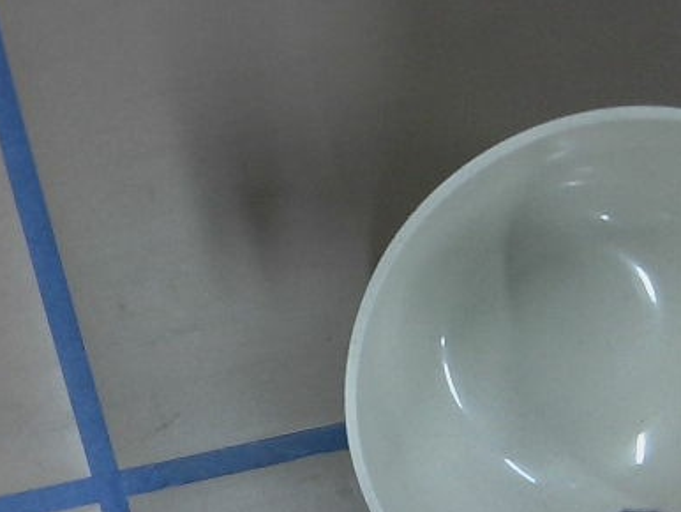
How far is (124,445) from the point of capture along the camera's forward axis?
253 millimetres

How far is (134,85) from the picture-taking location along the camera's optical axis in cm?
23.5

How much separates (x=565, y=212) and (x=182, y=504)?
0.148m

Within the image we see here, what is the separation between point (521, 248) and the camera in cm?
24.9

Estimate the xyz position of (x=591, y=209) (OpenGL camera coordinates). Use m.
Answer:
(0.075, 0.014, -0.248)

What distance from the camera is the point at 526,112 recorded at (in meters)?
0.243

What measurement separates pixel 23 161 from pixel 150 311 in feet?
0.191

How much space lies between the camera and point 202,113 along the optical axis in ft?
0.780

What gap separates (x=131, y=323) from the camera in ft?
0.809

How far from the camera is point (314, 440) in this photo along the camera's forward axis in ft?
0.842

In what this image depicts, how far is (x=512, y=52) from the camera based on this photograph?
0.240 metres

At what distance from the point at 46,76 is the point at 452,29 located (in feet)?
0.390

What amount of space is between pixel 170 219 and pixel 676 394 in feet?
0.535

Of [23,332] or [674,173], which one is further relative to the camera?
[23,332]

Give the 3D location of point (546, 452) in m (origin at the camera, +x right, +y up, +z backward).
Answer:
(0.064, -0.061, -0.260)

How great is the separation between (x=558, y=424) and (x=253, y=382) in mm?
96

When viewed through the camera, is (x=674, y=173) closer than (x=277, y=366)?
Yes

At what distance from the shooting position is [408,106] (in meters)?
0.241

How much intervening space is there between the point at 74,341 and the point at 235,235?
0.059m

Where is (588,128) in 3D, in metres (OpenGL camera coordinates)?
(0.060, 0.031, -0.202)
